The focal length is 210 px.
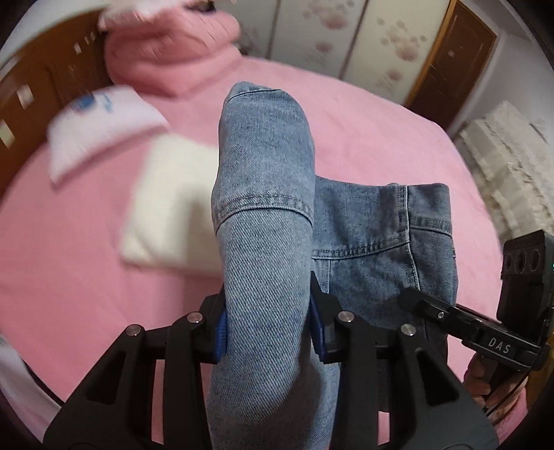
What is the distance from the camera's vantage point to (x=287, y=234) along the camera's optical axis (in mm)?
101

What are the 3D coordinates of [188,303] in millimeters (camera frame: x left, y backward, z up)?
(151, -329, -143)

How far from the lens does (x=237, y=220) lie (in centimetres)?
10.2

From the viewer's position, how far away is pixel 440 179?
689mm

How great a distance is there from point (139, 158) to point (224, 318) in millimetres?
550

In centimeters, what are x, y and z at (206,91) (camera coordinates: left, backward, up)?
(27.4, -70.3, 51.5)

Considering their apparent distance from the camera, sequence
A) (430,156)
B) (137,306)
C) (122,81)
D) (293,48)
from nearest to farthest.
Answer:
(137,306)
(122,81)
(430,156)
(293,48)

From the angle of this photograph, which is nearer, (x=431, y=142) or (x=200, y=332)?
(x=200, y=332)

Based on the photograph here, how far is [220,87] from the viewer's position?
0.735 meters

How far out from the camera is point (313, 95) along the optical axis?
821 mm

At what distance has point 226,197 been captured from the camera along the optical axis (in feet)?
0.353

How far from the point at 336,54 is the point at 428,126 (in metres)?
1.164

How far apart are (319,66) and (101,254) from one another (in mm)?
2194

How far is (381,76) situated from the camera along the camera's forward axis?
4.966 feet

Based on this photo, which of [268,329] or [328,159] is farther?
[328,159]

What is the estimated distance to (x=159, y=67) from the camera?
56.7 centimetres

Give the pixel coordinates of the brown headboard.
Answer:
(45, 80)

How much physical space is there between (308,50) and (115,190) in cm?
203.8
